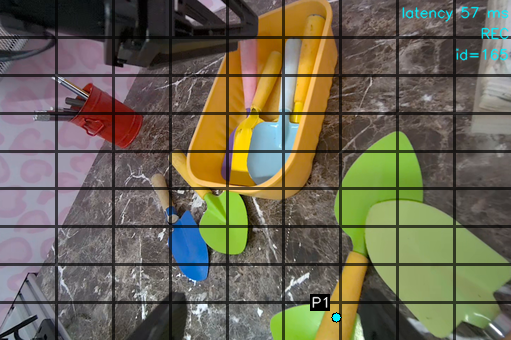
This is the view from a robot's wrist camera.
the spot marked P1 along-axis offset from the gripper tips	5.5 cm
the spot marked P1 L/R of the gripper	right
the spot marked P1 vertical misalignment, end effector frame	9.1 cm down
